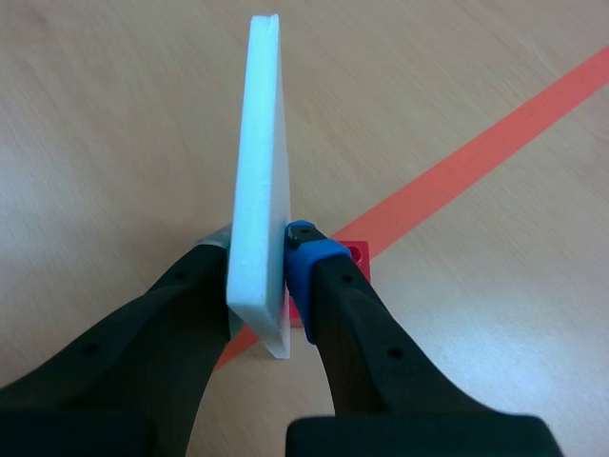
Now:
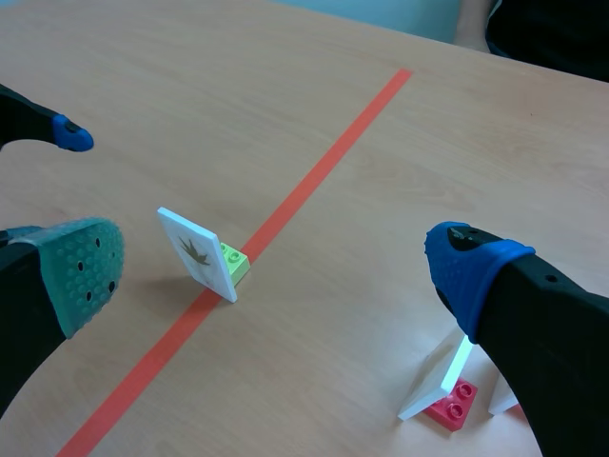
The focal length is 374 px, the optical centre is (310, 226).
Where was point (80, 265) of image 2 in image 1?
on the gripper
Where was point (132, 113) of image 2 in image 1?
out of view
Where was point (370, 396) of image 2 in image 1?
out of view
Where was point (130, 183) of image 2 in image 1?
[175, 18]
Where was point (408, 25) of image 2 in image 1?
out of view
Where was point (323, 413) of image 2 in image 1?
out of view
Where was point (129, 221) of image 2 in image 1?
[153, 89]
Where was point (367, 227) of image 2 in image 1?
[593, 267]
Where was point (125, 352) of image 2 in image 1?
hidden
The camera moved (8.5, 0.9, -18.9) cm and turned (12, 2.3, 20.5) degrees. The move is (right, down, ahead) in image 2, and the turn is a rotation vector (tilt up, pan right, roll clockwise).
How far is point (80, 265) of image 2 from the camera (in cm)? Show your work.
Same point in image 1: it moves with the camera, so can't triangulate
Estimated depth ≈ 9.2 cm
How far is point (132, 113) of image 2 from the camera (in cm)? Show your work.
Same point in image 1: out of view, so can't triangulate
Estimated depth ≈ 50.6 cm
